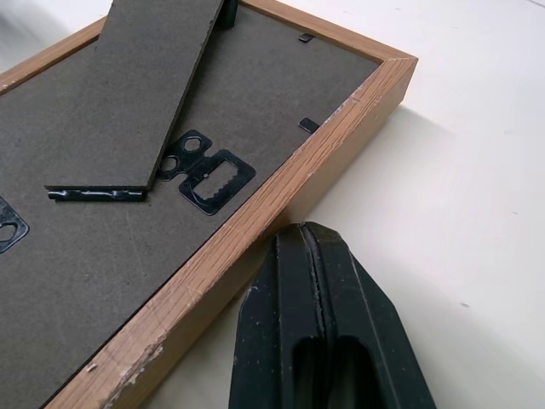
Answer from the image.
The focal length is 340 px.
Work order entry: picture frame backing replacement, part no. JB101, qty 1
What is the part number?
The part number is JB101.

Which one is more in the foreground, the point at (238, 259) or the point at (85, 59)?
the point at (238, 259)

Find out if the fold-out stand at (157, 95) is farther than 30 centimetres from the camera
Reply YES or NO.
NO

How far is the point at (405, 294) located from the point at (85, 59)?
14.9 centimetres

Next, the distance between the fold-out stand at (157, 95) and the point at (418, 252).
10.0 centimetres

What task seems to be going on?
The gripper seems to be reaching for or handling the picture frame.

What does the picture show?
A wood-edged frame lies face down on a white surface, with its dark backing and stand facing up and a black gripper beside it.

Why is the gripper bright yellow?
It's not yellow; it's black.

